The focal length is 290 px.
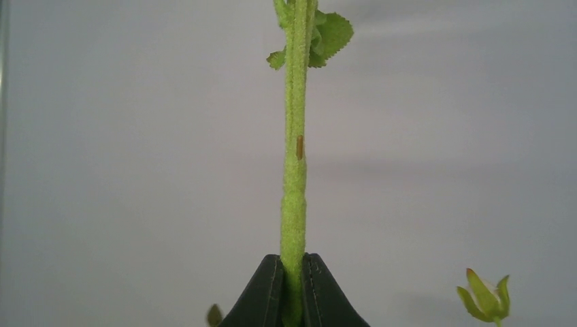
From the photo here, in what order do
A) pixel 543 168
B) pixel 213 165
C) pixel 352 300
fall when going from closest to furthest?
1. pixel 543 168
2. pixel 352 300
3. pixel 213 165

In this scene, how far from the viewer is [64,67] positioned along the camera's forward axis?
0.558 m

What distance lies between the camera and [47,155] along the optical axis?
573 mm

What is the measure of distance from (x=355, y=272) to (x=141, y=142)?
1.345ft

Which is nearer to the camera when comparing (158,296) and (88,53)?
(158,296)

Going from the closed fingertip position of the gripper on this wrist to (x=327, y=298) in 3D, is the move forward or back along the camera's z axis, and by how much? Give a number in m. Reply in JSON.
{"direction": "back", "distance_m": 0.031}

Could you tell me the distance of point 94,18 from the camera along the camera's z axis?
1.756ft

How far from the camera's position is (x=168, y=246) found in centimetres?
49.2

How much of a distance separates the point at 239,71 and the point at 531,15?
1.239ft

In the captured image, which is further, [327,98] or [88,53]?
[88,53]

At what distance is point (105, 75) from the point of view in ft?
1.736

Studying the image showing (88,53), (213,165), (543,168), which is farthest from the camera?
(88,53)

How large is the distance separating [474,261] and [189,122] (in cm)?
45.4

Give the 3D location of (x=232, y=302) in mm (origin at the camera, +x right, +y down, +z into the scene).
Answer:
(-91, 214, 459)

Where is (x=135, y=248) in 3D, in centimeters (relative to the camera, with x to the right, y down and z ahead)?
(-27.4, 14.6, 51.3)

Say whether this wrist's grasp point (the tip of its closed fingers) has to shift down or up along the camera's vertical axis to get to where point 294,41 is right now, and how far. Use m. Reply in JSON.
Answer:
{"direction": "up", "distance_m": 0.075}

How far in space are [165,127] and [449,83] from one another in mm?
432

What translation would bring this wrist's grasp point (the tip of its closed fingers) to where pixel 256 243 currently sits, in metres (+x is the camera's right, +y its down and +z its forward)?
(-0.053, 0.084, 0.351)

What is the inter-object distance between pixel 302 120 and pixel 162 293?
51.4 cm

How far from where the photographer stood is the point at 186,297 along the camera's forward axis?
48.4 cm

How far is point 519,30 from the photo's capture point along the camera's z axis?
34.3 cm

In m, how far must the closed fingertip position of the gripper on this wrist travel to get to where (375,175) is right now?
0.321

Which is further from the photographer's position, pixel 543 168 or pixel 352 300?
pixel 352 300

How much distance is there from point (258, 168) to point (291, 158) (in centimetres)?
35.4

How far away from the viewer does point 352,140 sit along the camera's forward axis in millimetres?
403

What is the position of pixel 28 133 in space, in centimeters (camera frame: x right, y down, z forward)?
(-53.0, -6.5, 58.7)

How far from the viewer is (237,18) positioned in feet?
1.479
